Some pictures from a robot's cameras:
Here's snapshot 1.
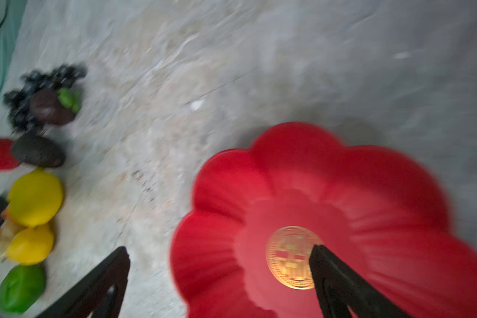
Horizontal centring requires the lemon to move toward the right.
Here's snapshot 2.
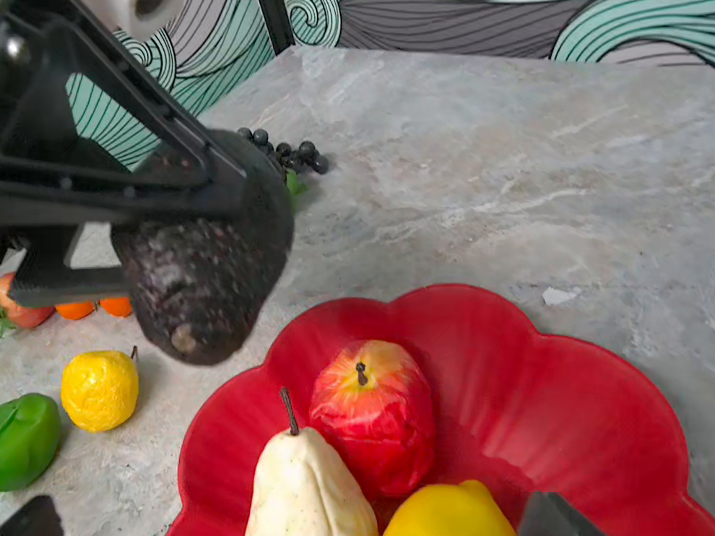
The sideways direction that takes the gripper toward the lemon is left.
